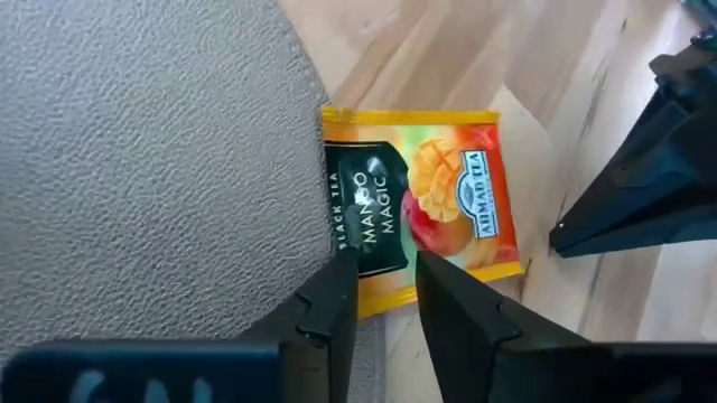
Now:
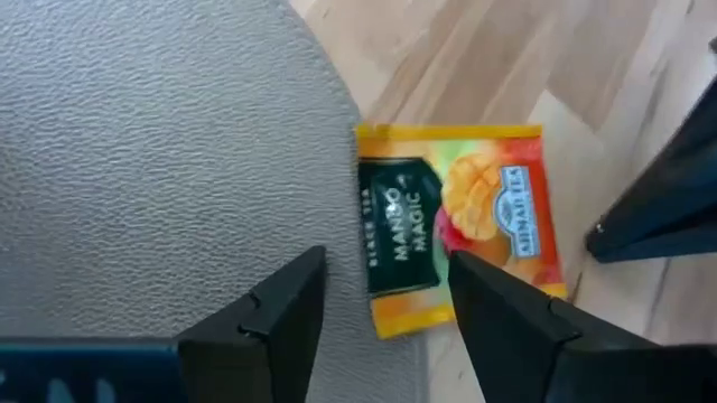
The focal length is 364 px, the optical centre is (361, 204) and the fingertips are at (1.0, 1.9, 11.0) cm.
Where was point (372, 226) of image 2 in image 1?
[341, 210]
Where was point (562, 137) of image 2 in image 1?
[516, 131]
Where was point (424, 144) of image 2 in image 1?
[389, 129]
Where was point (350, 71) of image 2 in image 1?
[318, 47]
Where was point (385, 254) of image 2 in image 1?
[355, 237]
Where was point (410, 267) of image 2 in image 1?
[379, 250]
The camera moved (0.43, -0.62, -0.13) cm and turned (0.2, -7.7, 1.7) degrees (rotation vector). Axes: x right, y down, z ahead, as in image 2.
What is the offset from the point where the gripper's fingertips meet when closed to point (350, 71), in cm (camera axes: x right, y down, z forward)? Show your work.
Match in image 1: (318, 47)
Lens distortion: small
Corrected for the turn = (318, 47) rotated by (-0.2, 7.7, -1.7) degrees = (363, 50)
Disparity in y = 50 - 71 = -21 px
Pixels from centre = 50 - 204 = -154 px
Depth = (focal length × move down - pixels from centre × move ahead) / disparity = (364 × (-0.62) - (-154) × (-0.13)) / (-21) = (-225.68 - 20.02) / (-21) = -245.7 / (-21) = 11.7 cm
Right of the camera = (x - centre x) × depth / focal length = (350 - 361) × 11.7 / 364 = -0.4 cm
Down from the camera = (y - centre y) × depth / focal length = (71 - 204) × 11.7 / 364 = -4.3 cm
From the fingertips = (right, down, depth) - fingertips = (-0.4, -4.3, 11.7) - (1.0, 1.9, 11.0) = (-1.4, -6.2, 0.7) cm
Between the fingers? no
